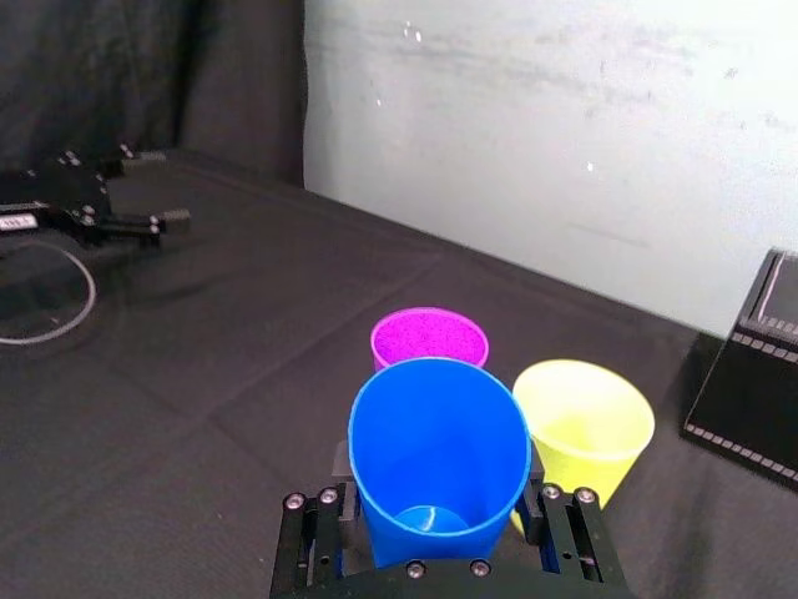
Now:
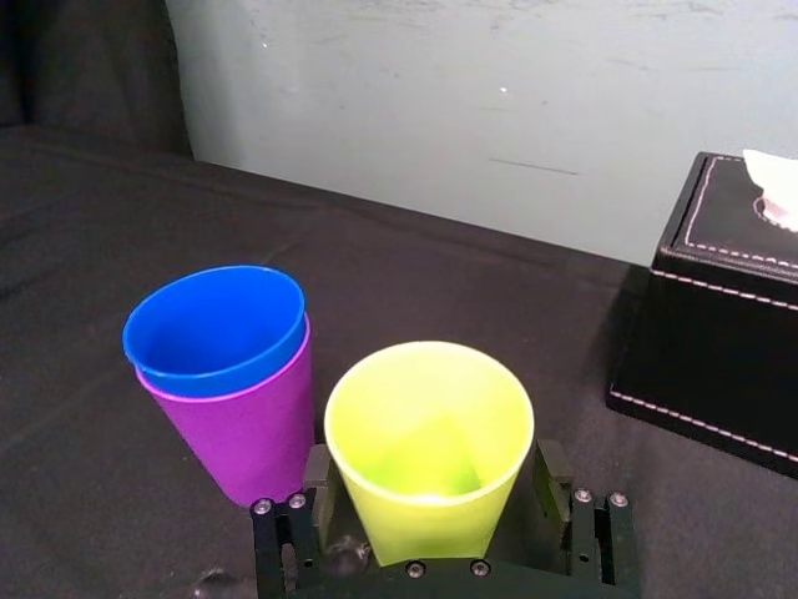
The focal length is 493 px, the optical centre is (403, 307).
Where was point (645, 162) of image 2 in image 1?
[712, 244]
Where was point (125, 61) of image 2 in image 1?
[267, 107]
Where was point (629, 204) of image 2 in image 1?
[693, 278]
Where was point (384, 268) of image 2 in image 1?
[493, 308]
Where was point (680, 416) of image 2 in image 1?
[741, 450]
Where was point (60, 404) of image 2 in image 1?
[255, 378]
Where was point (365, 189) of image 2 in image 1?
[449, 234]
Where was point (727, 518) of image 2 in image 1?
[776, 530]
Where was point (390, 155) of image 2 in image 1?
[477, 209]
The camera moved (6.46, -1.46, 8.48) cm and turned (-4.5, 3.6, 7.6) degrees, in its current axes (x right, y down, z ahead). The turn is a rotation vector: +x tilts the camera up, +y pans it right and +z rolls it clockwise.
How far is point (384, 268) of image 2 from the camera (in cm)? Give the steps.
Match in image 1: (493, 308)
Lens distortion: small
Without the rotation = (493, 308) rotated by (4.5, -3.6, -7.6) degrees = (458, 260)
Shift in x = 458 - 384 = 74 px
Pixels from centre = 458 - 403 = 55 px
Depth = (focal length * move right - pixels from centre * move ahead) / shift = (493 * 6.46 - 55 * 8.48) / 74 = (3184.78 - 466.4) / 74 = 2718.38 / 74 = 36.7 cm
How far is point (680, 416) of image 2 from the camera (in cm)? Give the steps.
Match in image 1: (741, 450)
Lens distortion: small
Without the rotation = (741, 450) rotated by (4.5, -3.6, -7.6) degrees = (705, 363)
Shift in y = 363 - 416 = -53 px
Pixels from centre = 363 - 307 = 56 px
Depth = (focal length * move down - pixels from centre * move ahead) / shift = (493 * (-1.46) - 56 * 8.48) / (-53) = (-719.78 - 474.88) / (-53) = -1194.66 / (-53) = 22.5 cm
